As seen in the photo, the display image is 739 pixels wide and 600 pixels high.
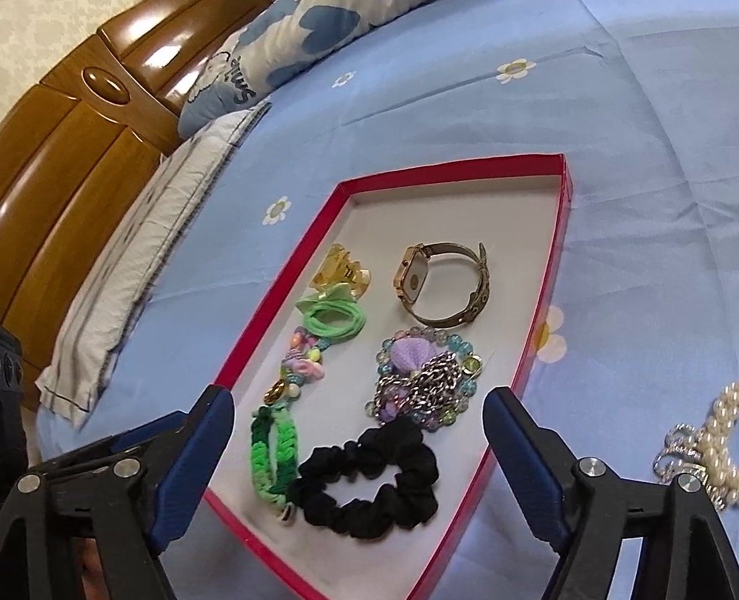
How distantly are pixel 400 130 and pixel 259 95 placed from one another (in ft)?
1.984

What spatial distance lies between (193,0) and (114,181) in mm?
840

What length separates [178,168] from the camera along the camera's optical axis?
2.250 feet

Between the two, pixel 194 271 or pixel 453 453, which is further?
pixel 194 271

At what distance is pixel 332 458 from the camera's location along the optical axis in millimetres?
191

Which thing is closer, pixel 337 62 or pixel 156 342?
pixel 156 342

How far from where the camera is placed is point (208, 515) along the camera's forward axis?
0.754 feet

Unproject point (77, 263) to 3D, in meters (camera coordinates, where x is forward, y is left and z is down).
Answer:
(0.765, 0.749, -0.087)

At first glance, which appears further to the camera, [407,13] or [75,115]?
[75,115]

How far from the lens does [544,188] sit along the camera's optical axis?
9.20 inches

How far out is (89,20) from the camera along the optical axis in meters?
0.756

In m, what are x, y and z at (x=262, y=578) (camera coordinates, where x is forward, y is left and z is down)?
(0.180, 0.063, 0.171)

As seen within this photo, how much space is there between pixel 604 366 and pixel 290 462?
183 mm

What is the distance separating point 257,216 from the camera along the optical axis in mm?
464

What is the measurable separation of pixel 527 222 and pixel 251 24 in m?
0.999

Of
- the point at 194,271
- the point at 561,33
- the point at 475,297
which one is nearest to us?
the point at 475,297

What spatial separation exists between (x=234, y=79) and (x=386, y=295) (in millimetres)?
818

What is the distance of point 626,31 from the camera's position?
25.5cm

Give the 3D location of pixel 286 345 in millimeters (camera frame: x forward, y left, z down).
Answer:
(295, 66, 37)

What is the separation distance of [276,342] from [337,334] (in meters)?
0.072

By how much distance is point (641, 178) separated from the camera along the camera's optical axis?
0.623 feet

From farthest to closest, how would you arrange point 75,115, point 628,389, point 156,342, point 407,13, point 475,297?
point 75,115, point 407,13, point 156,342, point 475,297, point 628,389

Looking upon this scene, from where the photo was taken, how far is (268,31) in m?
0.739
